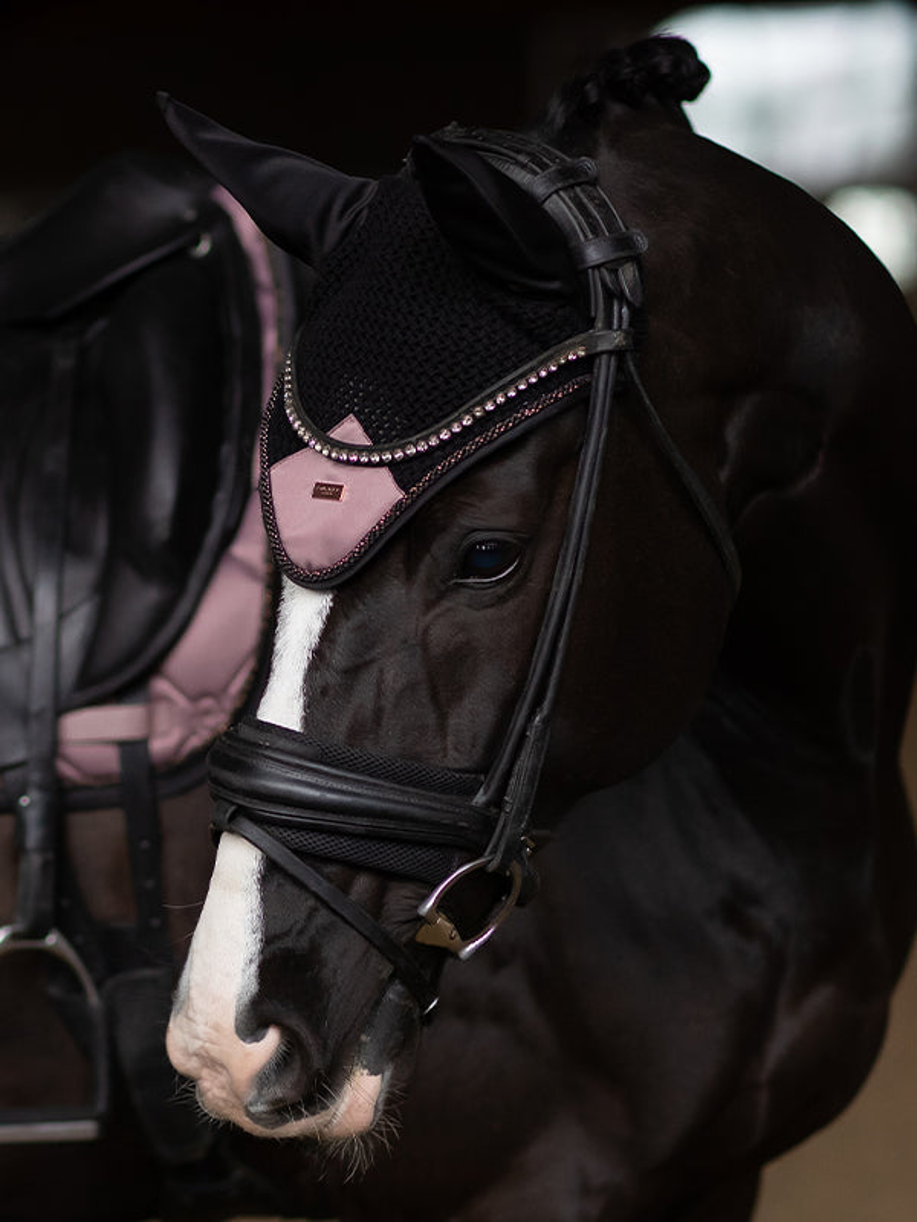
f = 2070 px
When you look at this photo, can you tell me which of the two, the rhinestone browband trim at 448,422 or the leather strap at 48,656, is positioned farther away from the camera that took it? I think the leather strap.
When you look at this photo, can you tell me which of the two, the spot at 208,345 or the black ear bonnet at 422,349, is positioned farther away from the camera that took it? I think the spot at 208,345.
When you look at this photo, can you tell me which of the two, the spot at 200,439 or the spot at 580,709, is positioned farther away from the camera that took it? I think the spot at 200,439.
